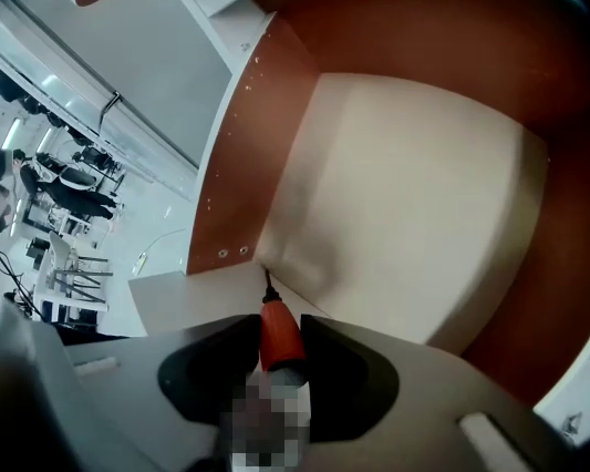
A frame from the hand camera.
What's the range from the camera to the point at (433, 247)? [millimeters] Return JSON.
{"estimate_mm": 139}
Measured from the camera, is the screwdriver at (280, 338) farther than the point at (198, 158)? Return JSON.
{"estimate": false}
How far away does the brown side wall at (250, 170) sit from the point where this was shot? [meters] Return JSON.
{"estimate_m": 0.168}
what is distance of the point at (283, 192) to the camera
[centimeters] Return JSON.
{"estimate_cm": 21.0}
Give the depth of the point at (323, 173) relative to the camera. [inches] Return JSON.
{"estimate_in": 7.4}
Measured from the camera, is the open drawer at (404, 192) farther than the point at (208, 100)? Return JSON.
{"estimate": false}
